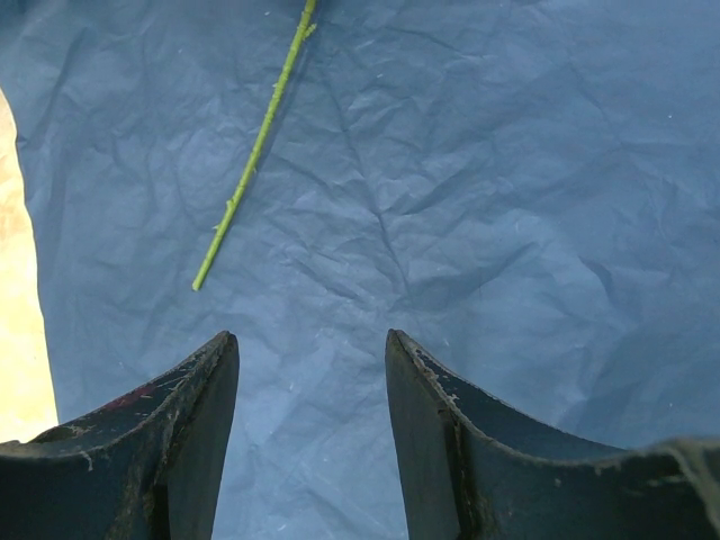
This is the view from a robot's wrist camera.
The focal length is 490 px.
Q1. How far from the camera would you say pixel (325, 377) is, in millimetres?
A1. About 282 mm.

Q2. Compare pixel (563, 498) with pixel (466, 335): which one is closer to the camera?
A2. Pixel (563, 498).

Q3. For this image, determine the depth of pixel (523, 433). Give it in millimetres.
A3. About 77 mm.

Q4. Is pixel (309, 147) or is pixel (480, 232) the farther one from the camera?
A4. Pixel (309, 147).

